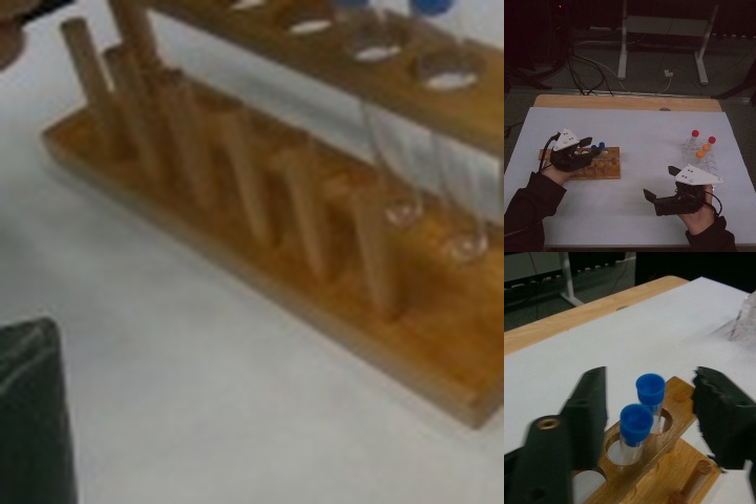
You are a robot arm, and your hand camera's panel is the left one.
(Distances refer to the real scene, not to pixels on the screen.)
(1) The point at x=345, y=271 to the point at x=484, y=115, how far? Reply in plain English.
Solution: The Euclidean distance from the point at x=345, y=271 to the point at x=484, y=115 measures 8.7 centimetres.
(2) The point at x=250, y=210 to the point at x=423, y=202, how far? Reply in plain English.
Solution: The Euclidean distance from the point at x=250, y=210 to the point at x=423, y=202 measures 6.3 centimetres.
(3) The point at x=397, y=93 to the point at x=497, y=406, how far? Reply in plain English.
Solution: The Euclidean distance from the point at x=397, y=93 to the point at x=497, y=406 measures 9.9 centimetres.
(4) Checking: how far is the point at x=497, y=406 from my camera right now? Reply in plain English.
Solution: Seen from the camera, the point at x=497, y=406 lies at a depth of 28.0 centimetres.
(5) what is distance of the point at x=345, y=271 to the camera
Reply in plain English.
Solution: The estimated depth of the point at x=345, y=271 from the camera is 32.1 centimetres.
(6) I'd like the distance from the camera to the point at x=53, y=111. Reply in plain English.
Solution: The distance between the lens and the point at x=53, y=111 is 47.0 centimetres.
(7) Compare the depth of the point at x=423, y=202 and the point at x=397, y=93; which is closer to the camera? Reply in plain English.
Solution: In this photo, of the point at x=423, y=202 and the point at x=397, y=93, the one closer to the camera is the point at x=397, y=93.
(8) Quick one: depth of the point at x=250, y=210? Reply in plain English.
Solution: The range from the camera to the point at x=250, y=210 is 33.2 centimetres.
